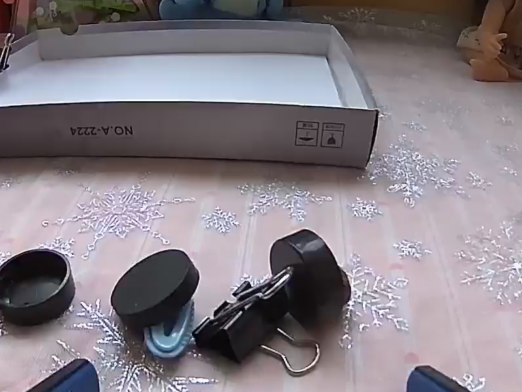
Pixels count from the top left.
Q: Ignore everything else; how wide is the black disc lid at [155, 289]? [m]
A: 0.032 meters
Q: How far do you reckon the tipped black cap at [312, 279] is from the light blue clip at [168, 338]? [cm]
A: 5.2 centimeters
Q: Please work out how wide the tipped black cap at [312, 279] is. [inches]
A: 0.7 inches
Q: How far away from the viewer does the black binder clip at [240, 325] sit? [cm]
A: 16.0 centimeters
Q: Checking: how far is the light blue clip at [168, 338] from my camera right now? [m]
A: 0.161 meters
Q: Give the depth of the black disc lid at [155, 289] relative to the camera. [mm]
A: 165 millimeters
